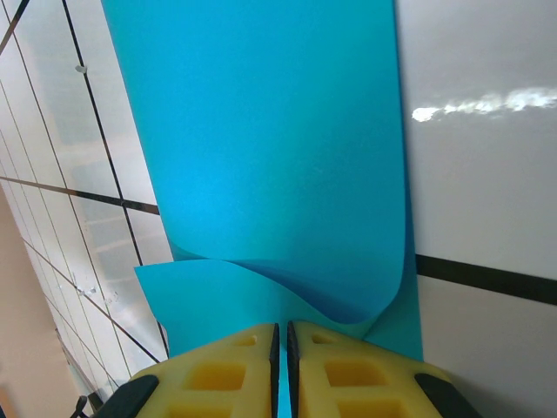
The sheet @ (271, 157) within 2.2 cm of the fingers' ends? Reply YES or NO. NO.
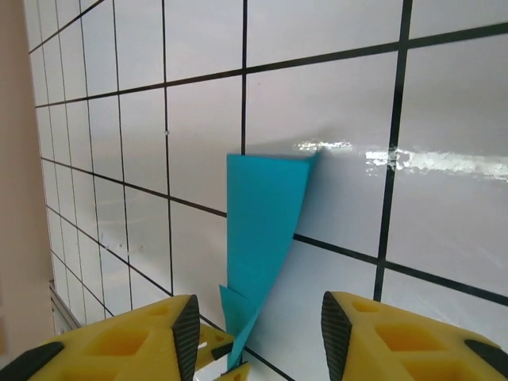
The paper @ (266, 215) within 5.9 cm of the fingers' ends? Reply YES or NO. NO.
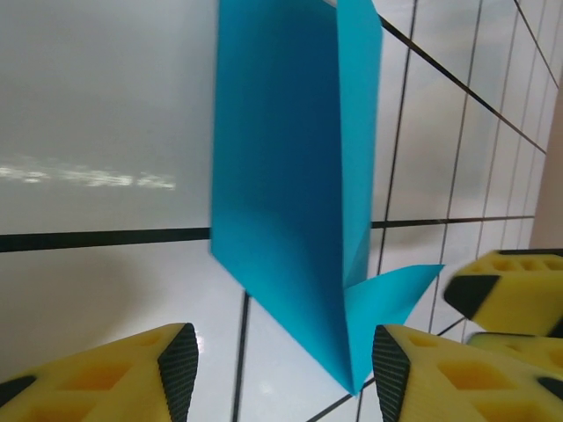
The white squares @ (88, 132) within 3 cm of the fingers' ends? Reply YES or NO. NO.
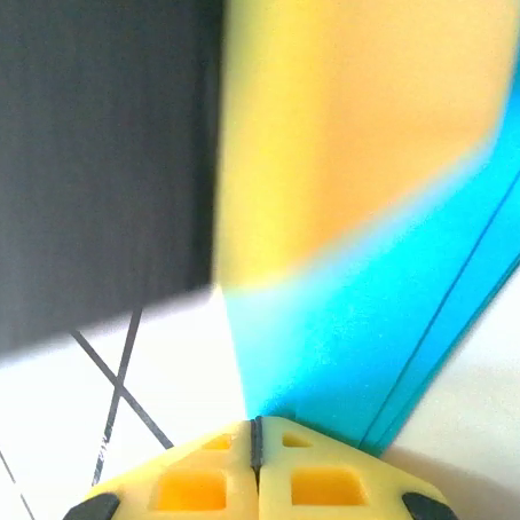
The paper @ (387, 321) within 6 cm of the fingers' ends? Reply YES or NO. YES.
